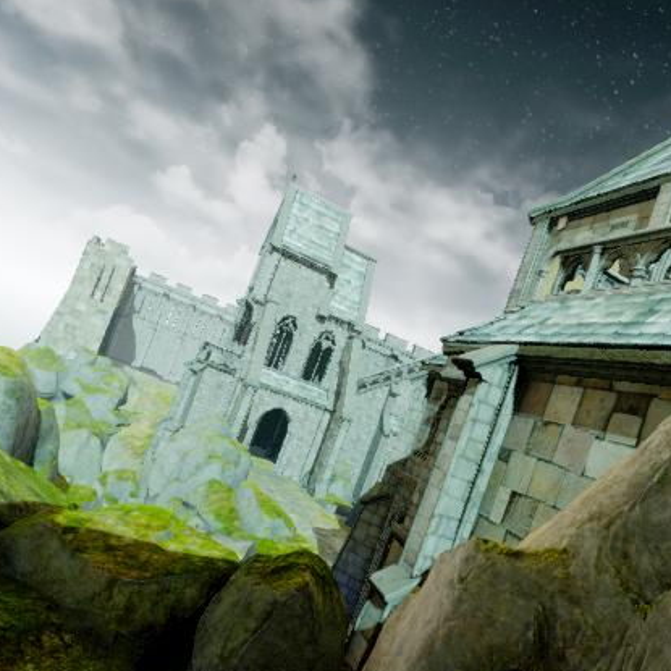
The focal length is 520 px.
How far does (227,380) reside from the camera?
38.0 m

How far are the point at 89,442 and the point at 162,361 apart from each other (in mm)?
34016

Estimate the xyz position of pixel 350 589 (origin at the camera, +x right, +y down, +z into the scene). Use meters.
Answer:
(0.47, 8.01, 15.66)

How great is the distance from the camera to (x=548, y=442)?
26.2ft

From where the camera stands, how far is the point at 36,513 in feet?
21.3

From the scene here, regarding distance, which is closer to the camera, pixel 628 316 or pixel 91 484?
pixel 628 316

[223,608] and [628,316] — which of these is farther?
[628,316]

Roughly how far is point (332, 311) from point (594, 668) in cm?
3694

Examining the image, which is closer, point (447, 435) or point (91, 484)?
point (447, 435)

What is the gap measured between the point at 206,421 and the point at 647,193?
26.7m

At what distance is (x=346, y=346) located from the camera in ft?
131

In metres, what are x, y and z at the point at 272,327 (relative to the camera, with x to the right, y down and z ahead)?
(-4.31, -0.39, 36.09)

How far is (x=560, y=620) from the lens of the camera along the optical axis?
3247mm

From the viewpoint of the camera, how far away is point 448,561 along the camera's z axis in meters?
4.42

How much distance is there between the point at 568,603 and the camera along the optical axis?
327cm

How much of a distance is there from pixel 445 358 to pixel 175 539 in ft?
36.5

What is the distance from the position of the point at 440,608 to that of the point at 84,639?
143 inches

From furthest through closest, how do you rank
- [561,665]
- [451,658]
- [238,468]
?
[238,468] → [451,658] → [561,665]

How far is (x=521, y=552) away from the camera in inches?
143

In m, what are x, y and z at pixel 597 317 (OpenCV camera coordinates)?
(4.36, -0.26, 8.50)

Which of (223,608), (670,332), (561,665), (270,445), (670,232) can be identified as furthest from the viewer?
(270,445)

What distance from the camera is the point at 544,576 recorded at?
344 cm

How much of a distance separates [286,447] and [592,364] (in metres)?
32.5
